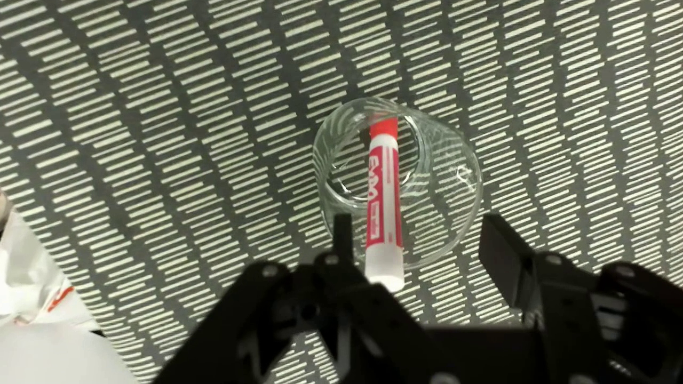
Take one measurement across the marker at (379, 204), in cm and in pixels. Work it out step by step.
True size ≈ 1.7 cm
Opposite edges: (367, 205), (400, 204)
Size in pixels = √((400 − 367)² + (205 − 204)²) = 33 px
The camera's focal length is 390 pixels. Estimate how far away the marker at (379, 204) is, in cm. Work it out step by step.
Depth = focal length × true size / size in pixels = 390 × 1.7 / 33 = 20.1 cm
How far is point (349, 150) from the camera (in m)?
0.260
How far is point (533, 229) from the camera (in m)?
0.311
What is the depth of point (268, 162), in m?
0.260
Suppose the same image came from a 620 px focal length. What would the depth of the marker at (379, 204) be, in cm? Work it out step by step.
Depth = focal length × true size / size in pixels = 620 × 1.7 / 33 = 31.9 cm
